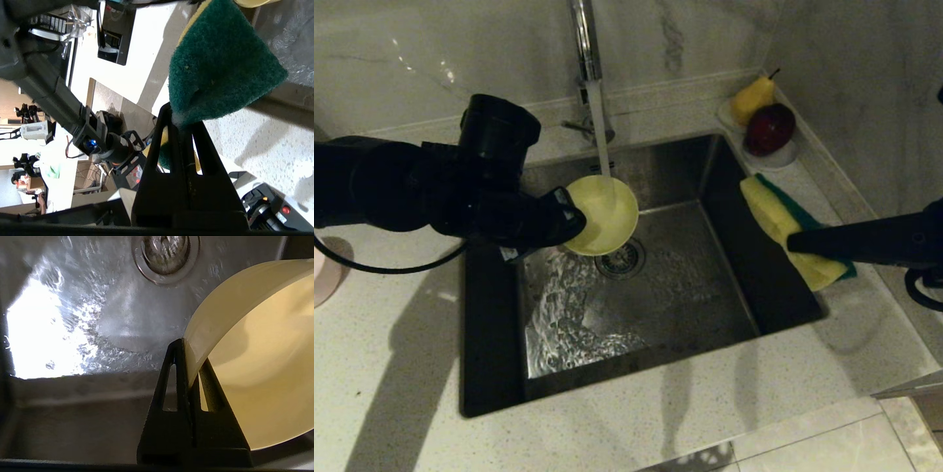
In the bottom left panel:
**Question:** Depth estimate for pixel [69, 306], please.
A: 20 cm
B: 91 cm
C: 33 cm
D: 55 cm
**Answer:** C

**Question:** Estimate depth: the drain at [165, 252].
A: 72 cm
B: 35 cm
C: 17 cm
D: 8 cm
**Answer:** B

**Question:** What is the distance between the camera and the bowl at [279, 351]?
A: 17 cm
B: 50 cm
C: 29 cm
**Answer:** A

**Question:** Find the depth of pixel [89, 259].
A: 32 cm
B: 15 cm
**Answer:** A

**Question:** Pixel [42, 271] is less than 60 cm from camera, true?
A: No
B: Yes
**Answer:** B

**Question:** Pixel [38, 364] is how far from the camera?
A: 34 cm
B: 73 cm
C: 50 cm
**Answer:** A

